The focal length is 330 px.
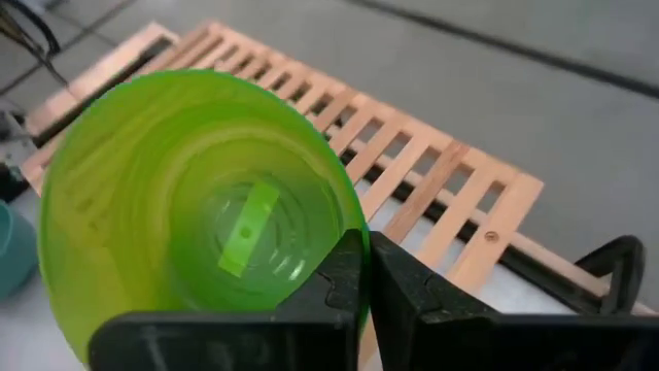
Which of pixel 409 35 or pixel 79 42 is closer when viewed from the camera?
pixel 409 35

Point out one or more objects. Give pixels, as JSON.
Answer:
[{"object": "shelf", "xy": [413, 180]}]

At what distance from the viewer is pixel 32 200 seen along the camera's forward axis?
0.553 m

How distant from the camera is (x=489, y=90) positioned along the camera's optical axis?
1.490 m

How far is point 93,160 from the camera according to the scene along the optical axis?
0.442ft

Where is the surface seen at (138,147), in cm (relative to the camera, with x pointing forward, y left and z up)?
(14.1, 8.3, 1.7)

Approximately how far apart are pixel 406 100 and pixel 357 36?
54.3 centimetres

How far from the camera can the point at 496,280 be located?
37.4 centimetres

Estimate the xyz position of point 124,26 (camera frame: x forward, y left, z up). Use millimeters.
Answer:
(2159, 1374, 1057)

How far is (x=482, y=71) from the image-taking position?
1.553 metres

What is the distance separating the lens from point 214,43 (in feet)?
1.227

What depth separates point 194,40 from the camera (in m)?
0.379

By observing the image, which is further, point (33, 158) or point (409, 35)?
point (409, 35)

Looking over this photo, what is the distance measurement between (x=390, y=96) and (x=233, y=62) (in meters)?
1.291

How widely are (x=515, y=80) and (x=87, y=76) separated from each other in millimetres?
1579

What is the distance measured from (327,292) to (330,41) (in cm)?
193.0

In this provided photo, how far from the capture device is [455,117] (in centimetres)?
143.5
